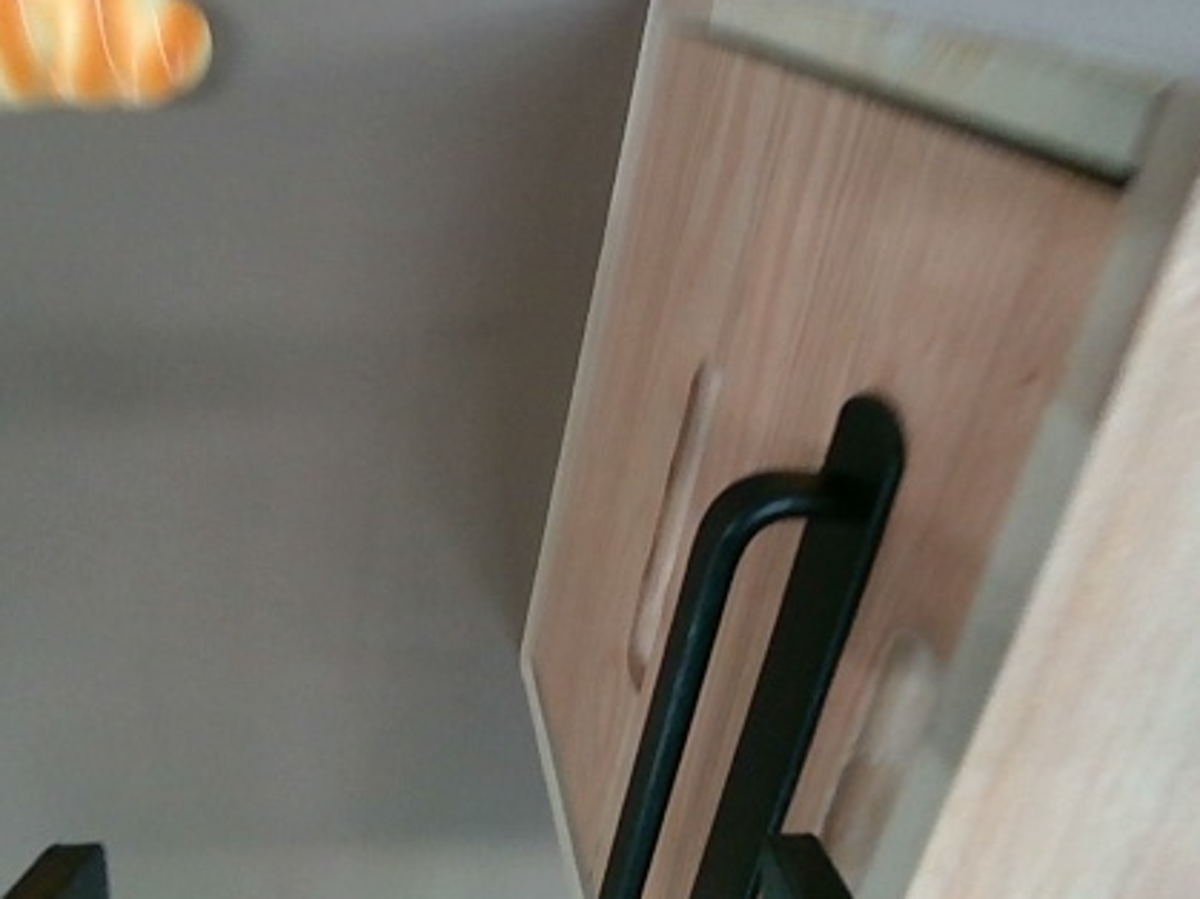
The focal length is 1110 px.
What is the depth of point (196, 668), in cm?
56.2
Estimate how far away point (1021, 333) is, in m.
0.202
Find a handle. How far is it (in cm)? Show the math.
Pixel: (843, 502)
Opposite edges: (653, 689), (808, 741)
Apparent span = sqrt((808 - 653)**2 + (741 - 689)**2) = 163 px
Real span ~ 3.9 cm
Depth = focal length * real span / apparent span = 1110 * 3.9 / 163 = 26.6 cm
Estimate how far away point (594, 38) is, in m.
0.456
